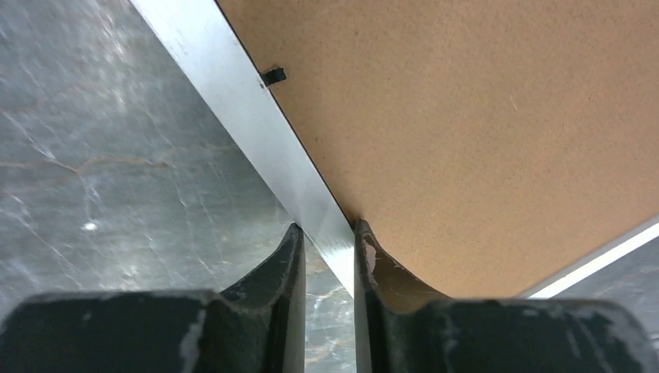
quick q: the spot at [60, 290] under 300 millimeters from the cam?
yes
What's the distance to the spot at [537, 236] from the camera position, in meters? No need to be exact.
0.22
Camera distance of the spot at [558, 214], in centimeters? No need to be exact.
21
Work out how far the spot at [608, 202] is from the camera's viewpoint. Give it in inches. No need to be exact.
9
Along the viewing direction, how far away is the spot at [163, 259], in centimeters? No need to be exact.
15
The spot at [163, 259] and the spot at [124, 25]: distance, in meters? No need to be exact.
0.10
